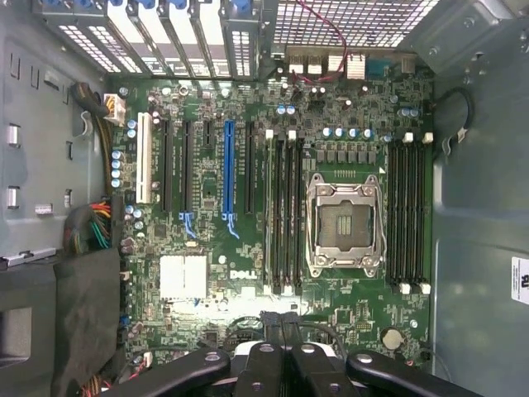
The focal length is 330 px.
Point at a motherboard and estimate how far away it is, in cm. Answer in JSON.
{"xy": [278, 196], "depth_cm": 33.0}
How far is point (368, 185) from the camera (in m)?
0.330
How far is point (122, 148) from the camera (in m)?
0.325
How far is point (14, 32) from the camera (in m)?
0.201
